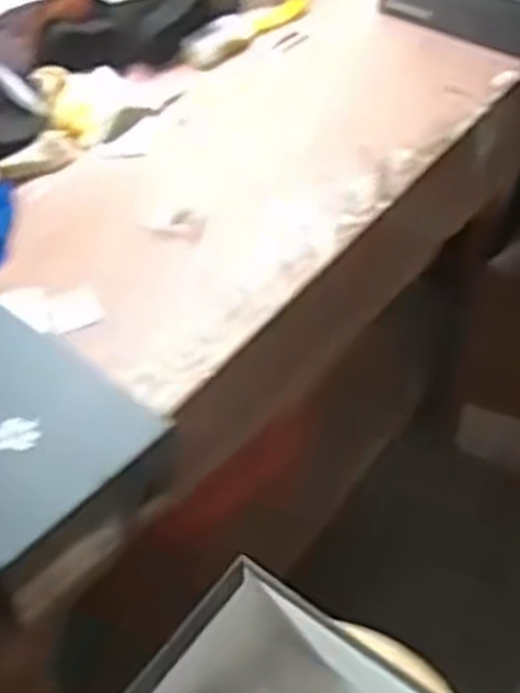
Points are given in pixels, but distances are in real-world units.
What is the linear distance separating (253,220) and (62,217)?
0.219 meters

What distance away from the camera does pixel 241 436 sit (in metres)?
1.060

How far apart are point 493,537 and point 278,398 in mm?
758

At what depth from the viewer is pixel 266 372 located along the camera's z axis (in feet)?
3.408

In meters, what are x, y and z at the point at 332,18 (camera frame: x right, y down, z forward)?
(0.109, -0.495, 1.438)

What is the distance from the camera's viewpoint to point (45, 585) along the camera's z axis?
777 mm

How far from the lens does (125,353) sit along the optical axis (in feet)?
3.267

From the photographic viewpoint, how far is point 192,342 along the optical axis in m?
1.005

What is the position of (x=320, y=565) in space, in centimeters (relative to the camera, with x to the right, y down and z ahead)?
(10.5, 37.5, 170.7)

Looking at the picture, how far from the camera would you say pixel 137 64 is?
4.306ft

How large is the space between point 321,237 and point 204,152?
0.673ft

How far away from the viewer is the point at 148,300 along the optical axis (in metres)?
1.038

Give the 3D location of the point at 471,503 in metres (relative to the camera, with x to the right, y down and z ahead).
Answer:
(0.367, 0.271, 1.698)

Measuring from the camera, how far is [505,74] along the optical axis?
4.335 feet

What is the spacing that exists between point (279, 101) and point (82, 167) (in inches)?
12.49

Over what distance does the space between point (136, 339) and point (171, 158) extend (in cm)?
26.9

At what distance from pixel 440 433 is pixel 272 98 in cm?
69.8

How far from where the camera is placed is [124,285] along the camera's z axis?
104.7cm
